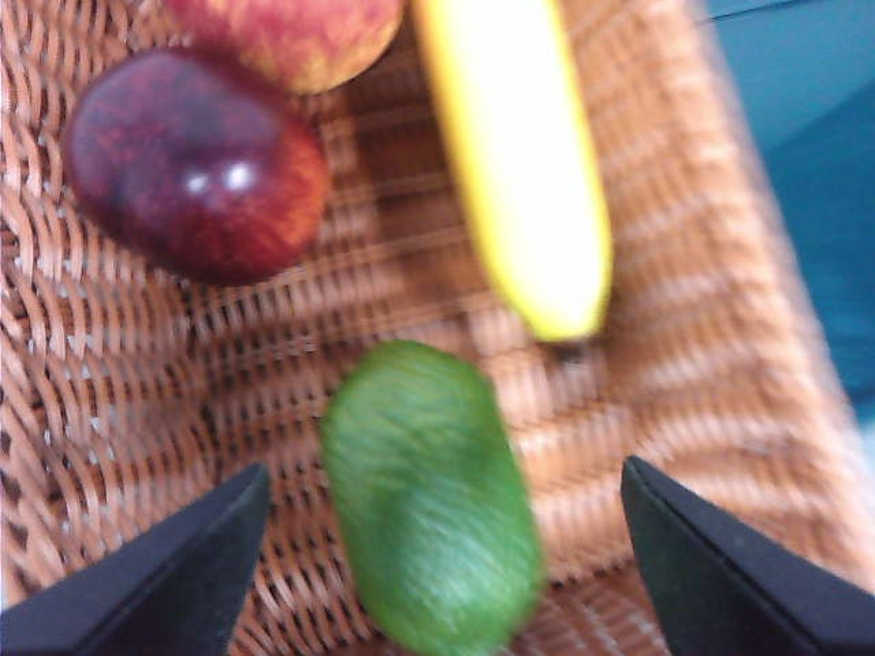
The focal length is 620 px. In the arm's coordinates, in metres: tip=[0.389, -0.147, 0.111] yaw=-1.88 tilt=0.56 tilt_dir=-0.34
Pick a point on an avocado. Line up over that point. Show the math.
Avocado: pixel (431, 503)
Where the gripper would land: (449, 474)
Error right in the picture ~ -0.004 m
Error up in the picture ~ -0.007 m
Picture right, in the arm's axes = (cos(yaw), sin(yaw)) = (cos(-1.88), sin(-1.88)) = (-0.304, -0.953)
Picture up, in the arm's axes = (-sin(yaw), cos(yaw)) = (0.953, -0.304)
Move = error right * picture right + error up * picture up = -0.004 * (-0.304, -0.953) + (-0.007) * (0.953, -0.304) = (-0.005, 0.006) m
Goal = tip + move = (0.389, -0.147) + (-0.005, 0.006) = (0.384, -0.141) m
Distance to move = sqrt((-0.005)**2 + 0.006**2) = 0.008 m
Already lined up (within 0.02 m)? 0.008 < 0.02, so yes
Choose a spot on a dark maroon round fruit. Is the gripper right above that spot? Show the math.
Dark maroon round fruit: pixel (197, 163)
Where the gripper would land: (449, 474)
Error right in the picture ~ -0.062 m
Error up in the picture ~ 0.075 m
Picture right, in the arm's axes = (cos(yaw), sin(yaw)) = (cos(-1.88), sin(-1.88)) = (-0.304, -0.953)
Picture up, in the arm's axes = (-sin(yaw), cos(yaw)) = (0.953, -0.304)
Move = error right * picture right + error up * picture up = -0.062 * (-0.304, -0.953) + 0.075 * (0.953, -0.304) = (0.090, 0.036) m
Goal = tip + move = (0.389, -0.147) + (0.090, 0.036) = (0.479, -0.111) m
Distance to move = sqrt(0.090**2 + 0.036**2) = 0.097 m
Lined up (within 0.02 m)? 0.097 >= 0.02, so no
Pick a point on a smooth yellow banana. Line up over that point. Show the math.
Smooth yellow banana: pixel (521, 163)
Where the gripper would land: (449, 474)
Error right in the picture ~ 0.020 m
Error up in the picture ~ 0.085 m
Picture right, in the arm's axes = (cos(yaw), sin(yaw)) = (cos(-1.88), sin(-1.88)) = (-0.304, -0.953)
Picture up, in the arm's axes = (-sin(yaw), cos(yaw)) = (0.953, -0.304)
Move = error right * picture right + error up * picture up = 0.020 * (-0.304, -0.953) + 0.085 * (0.953, -0.304) = (0.075, -0.045) m
Goal = tip + move = (0.389, -0.147) + (0.075, -0.045) = (0.464, -0.192) m
Distance to move = sqrt(0.075**2 + (-0.045)**2) = 0.087 m
Already lined up (within 0.02 m)? 0.087 >= 0.02, so no
